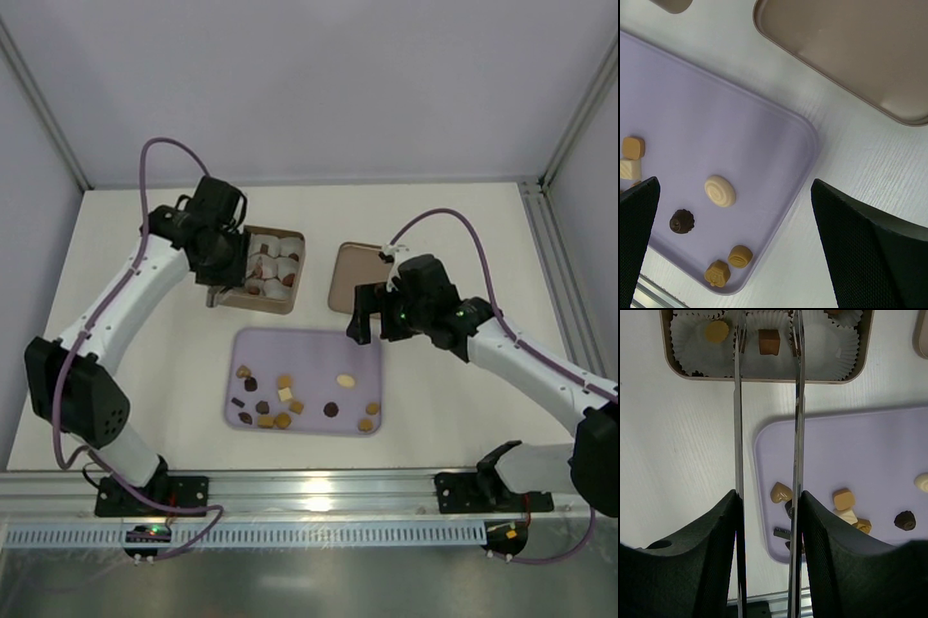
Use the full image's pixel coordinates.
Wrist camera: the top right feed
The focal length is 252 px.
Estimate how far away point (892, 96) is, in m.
0.212
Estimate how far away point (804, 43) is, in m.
0.230
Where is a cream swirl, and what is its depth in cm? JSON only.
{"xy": [720, 191], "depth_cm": 26.5}
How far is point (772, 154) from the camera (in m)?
0.253
